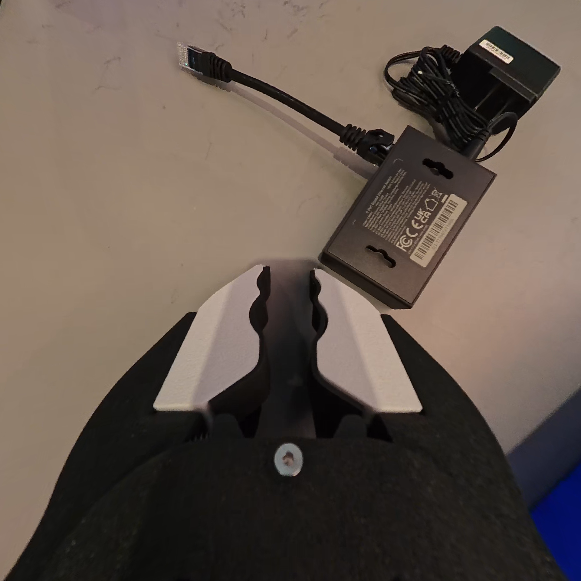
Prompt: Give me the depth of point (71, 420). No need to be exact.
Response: 13 centimetres

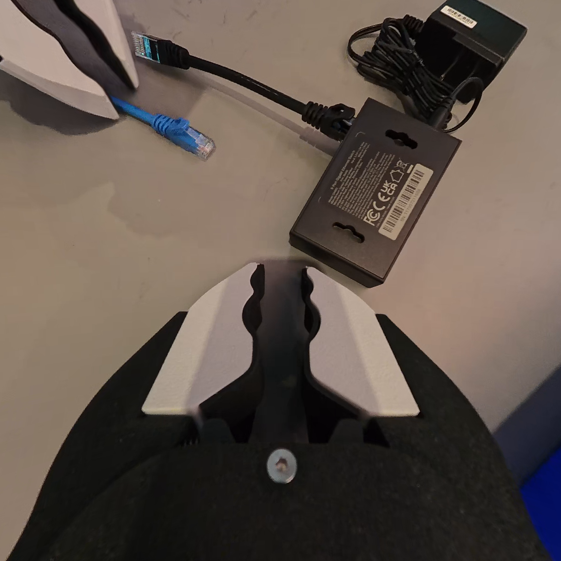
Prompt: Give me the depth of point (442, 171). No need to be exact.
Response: 13 centimetres

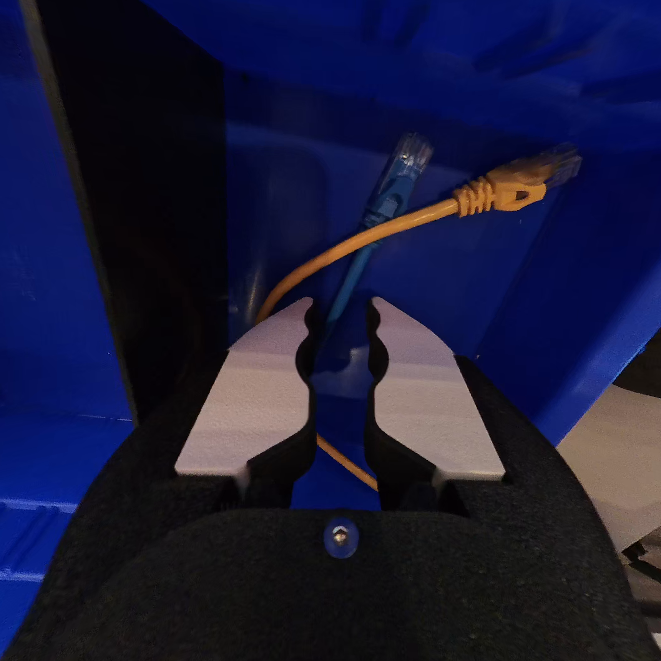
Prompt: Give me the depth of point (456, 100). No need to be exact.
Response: 8 centimetres

